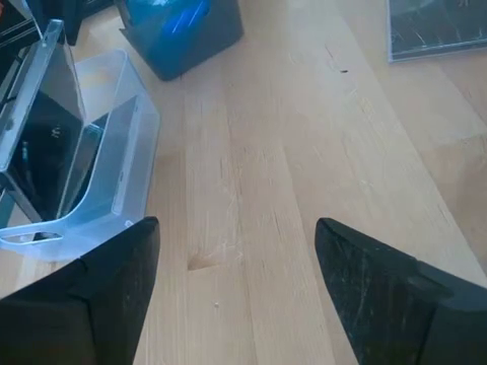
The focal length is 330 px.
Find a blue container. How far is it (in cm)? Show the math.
Position in the image: (181, 30)
Endpoints: (128, 40), (237, 40)
Span in the image = 237 - 128 = 109 px
True span: about 12.7 cm
Distance from the camera = focal length * true span / span in the image = 330 * 12.7 / 109 = 38.4 cm
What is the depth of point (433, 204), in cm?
21.3
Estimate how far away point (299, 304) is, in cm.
21.2
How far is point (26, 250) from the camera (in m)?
0.266
